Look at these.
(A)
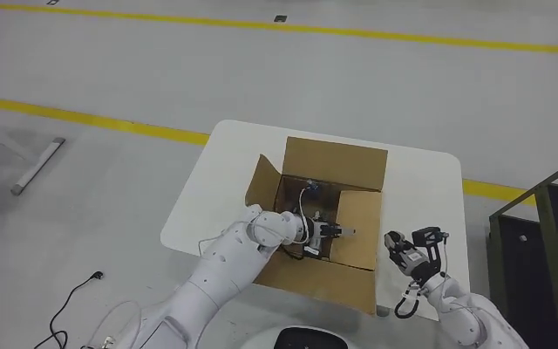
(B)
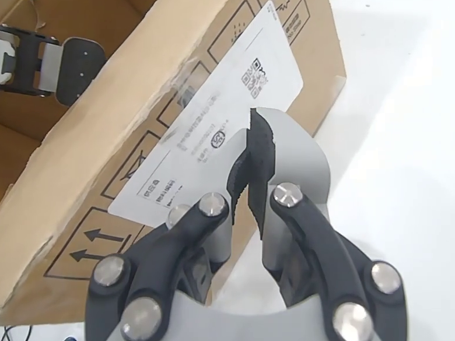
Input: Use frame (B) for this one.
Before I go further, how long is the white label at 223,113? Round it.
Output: 0.13 m.
